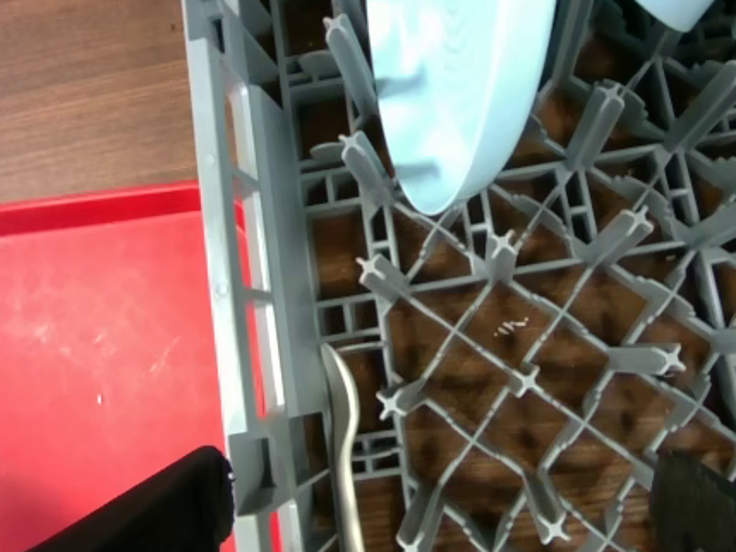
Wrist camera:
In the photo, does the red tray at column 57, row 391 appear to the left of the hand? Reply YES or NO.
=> YES
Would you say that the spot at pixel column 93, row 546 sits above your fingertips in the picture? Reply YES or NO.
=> NO.
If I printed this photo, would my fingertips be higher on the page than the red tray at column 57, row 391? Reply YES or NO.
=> NO.
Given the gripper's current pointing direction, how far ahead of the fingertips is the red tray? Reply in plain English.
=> 184 mm forward.
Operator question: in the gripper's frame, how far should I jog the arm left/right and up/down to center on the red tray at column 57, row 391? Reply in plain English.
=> It's 219 mm left and 122 mm down in the gripper's frame.
